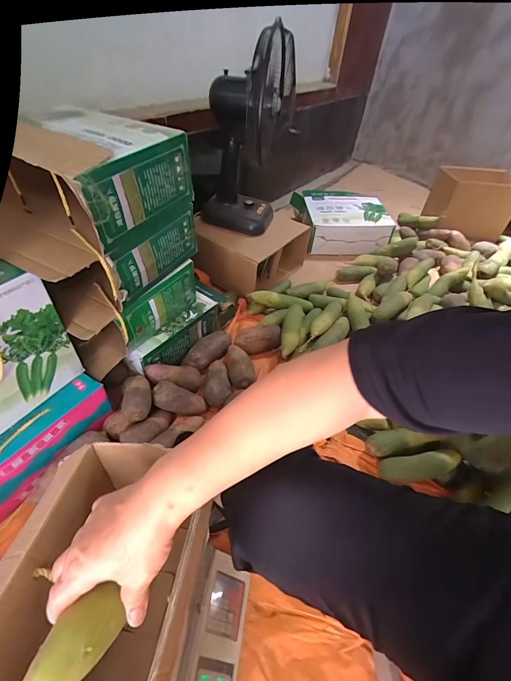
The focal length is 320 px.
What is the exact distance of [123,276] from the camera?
0.634 metres

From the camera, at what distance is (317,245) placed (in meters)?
1.395

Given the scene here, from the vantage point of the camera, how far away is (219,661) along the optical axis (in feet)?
1.580

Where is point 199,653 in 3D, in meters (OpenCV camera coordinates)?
(-0.081, 0.451, 0.460)

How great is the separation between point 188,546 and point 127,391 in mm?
516

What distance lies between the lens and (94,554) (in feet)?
0.783

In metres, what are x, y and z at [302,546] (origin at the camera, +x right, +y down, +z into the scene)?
(0.038, 0.169, 0.262)

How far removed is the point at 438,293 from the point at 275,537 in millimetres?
1268

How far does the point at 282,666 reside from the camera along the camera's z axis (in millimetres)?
505

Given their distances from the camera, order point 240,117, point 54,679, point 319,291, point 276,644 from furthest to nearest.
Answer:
point 319,291
point 240,117
point 276,644
point 54,679

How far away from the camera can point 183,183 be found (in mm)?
670

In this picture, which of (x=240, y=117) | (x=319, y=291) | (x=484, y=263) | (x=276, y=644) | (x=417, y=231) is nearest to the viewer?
(x=276, y=644)

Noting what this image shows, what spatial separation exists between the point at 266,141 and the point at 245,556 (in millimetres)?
1104

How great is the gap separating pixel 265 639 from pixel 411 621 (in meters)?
0.383

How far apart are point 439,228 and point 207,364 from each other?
1292 millimetres

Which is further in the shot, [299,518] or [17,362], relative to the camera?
[17,362]

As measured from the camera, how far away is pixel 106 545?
0.786 feet

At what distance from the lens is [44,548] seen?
30.8 centimetres

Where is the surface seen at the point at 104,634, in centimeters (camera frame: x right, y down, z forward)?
(-11.6, 22.7, 24.7)

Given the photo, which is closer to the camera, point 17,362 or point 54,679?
point 54,679

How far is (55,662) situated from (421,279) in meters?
1.386

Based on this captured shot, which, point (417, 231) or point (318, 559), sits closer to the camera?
point (318, 559)

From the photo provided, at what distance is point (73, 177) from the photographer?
46.9 centimetres
